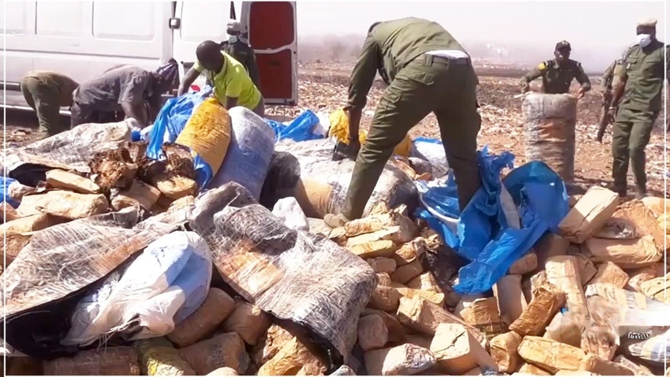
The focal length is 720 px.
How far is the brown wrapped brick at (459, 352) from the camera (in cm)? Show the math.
Edge pixels: (455, 323), (495, 370)
Actual size ~ 26.0 cm
Apparent size = sqrt((495 - 455)**2 + (370 - 323)**2) = 62 px
Distance = focal length * actual size / apparent size = 720 * 26.0 / 62 = 301.9 cm
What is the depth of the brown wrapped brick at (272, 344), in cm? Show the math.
Edge pixels: (284, 329), (252, 361)
Actual size ~ 19.3 cm
Apparent size = sqrt((284 - 252)**2 + (361 - 329)**2) = 45 px
Distance = focal length * actual size / apparent size = 720 * 19.3 / 45 = 308.8 cm
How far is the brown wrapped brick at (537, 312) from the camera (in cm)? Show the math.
Edge pixels: (557, 287), (522, 336)
Actual size ~ 27.6 cm
Apparent size = sqrt((557 - 522)**2 + (336 - 287)**2) = 60 px
Distance = focal length * actual size / apparent size = 720 * 27.6 / 60 = 331.2 cm
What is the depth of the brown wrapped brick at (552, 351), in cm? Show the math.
Edge pixels: (519, 345), (581, 364)
Actual size ~ 28.0 cm
Apparent size = sqrt((581 - 519)**2 + (364 - 345)**2) = 65 px
Distance = focal length * actual size / apparent size = 720 * 28.0 / 65 = 310.2 cm
